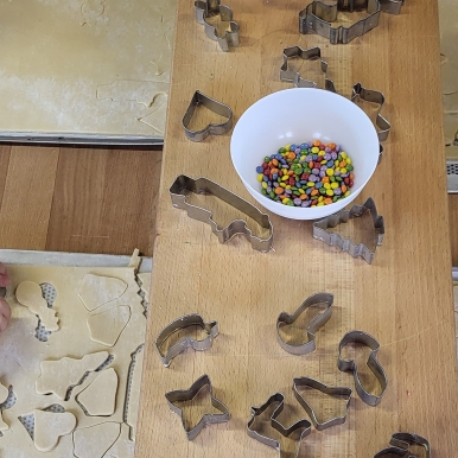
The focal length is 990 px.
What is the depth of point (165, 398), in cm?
79.0
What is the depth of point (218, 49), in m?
0.91
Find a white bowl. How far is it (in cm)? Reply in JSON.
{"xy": [300, 128], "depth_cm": 87.5}
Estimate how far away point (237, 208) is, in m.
0.86
